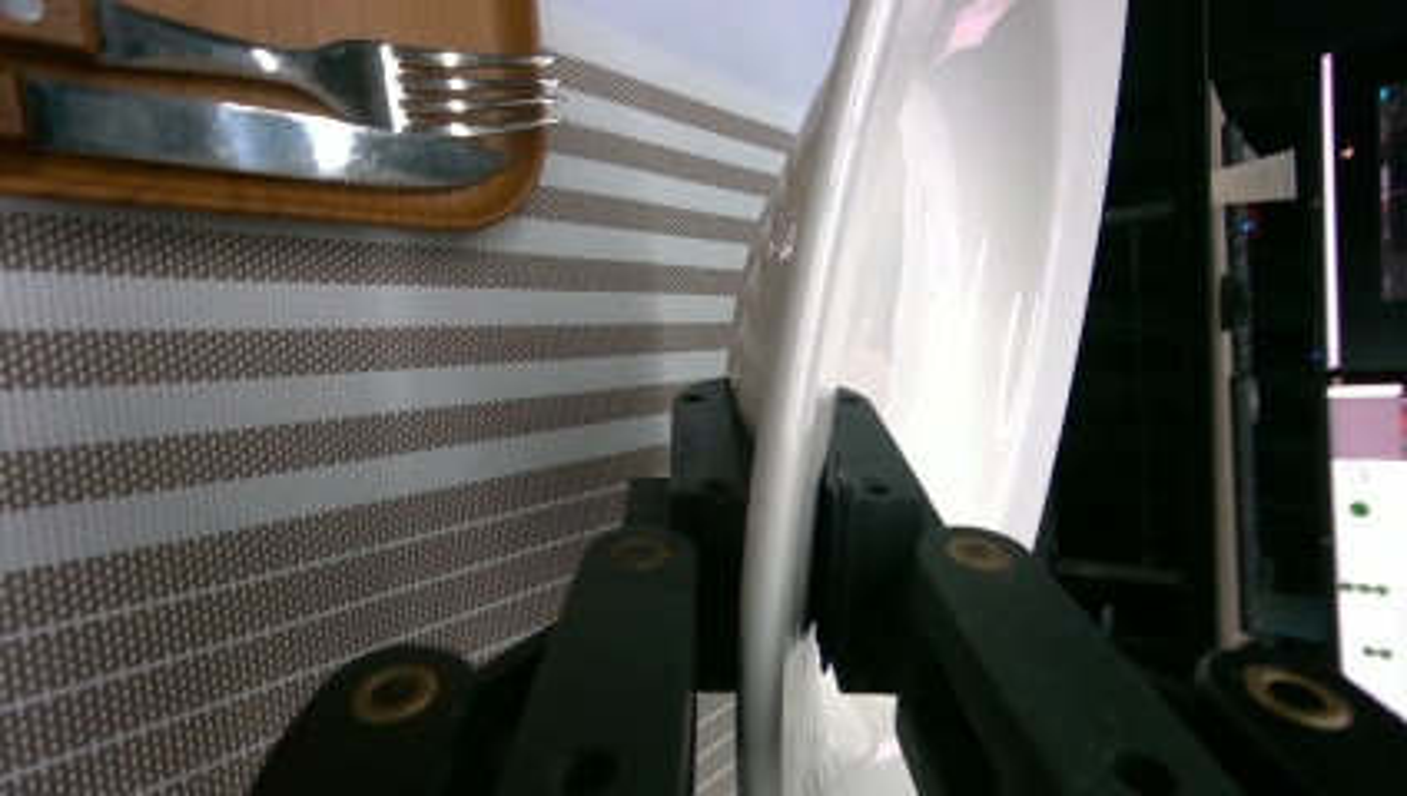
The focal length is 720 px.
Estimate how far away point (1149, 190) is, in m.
1.707
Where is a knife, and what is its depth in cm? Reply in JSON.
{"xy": [81, 121], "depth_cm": 13.7}
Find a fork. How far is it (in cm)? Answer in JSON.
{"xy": [396, 87], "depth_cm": 18.8}
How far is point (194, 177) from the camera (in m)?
0.152
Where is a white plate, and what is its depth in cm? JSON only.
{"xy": [917, 283], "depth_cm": 17.1}
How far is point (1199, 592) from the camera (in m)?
1.106
